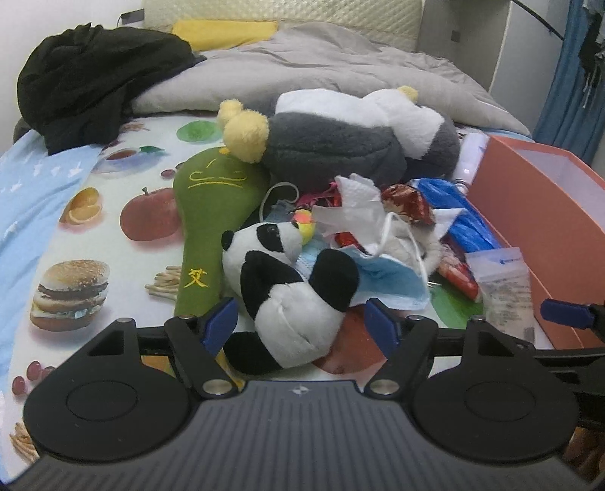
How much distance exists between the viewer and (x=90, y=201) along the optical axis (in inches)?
11.31

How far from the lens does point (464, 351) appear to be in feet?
0.234

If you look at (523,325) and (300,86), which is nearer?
(523,325)

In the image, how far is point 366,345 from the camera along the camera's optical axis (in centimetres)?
20.0

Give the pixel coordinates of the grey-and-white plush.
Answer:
(340,143)

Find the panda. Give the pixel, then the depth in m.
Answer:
(291,298), 0.167 m

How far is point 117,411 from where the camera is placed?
43 mm

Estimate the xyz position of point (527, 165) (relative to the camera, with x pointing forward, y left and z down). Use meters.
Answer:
(0.214, -0.231, -0.074)

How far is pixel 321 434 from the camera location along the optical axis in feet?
0.149

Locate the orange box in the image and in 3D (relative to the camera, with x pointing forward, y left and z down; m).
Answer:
(537, 211), at (0.210, -0.238, -0.026)

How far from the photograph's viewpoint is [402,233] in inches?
9.52

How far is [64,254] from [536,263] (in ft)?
1.632

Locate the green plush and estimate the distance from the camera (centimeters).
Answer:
(212, 211), 23.4 centimeters

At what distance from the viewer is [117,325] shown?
81mm

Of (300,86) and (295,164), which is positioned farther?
(300,86)

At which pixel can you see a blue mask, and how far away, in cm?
[393, 279], 20.4 cm

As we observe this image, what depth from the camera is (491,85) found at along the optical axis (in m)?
1.412

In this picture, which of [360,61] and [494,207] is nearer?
[494,207]

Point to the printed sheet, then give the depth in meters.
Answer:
(114, 241), 0.247 meters

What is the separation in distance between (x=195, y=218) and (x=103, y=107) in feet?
1.268

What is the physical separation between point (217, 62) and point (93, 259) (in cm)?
66.7

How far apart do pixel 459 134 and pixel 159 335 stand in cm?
70.9

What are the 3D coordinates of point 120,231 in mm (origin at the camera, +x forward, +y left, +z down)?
(258, 194, -6)
